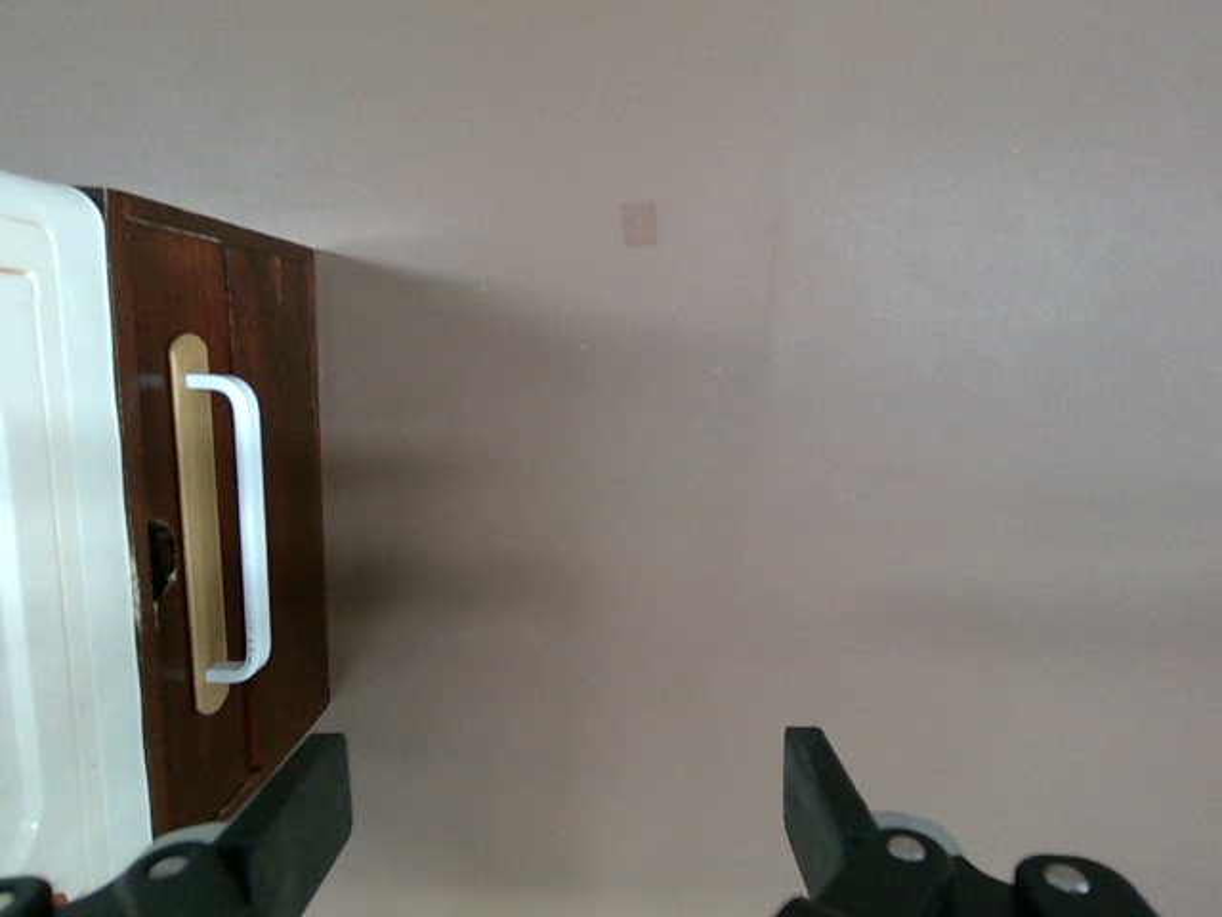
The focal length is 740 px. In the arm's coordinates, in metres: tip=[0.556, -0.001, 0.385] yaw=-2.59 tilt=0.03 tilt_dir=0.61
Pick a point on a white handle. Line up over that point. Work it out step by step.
White handle: pixel (249, 434)
Spot straight below the gripper: (613, 454)
Error right in the image ≈ -0.186 m
Error up in the image ≈ 0.033 m
Image right, in the arm's axes = (cos(yaw), sin(yaw)) = (cos(-2.59), sin(-2.59)) = (-0.852, -0.524)
Image up, in the arm's axes = (-sin(yaw), cos(yaw)) = (0.524, -0.852)
Move = error right × image right + error up × image up = -0.186 × (-0.852, -0.524) + 0.033 × (0.524, -0.852) = (0.176, 0.069) m
New position = tip + move = (0.556, -0.001) + (0.176, 0.069) = (0.732, 0.068) m
Length of the move = √(0.176² + 0.069²) = 0.189 m
Lined up before the move (within 0.02 m)? 0.189 ≥ 0.02, so no
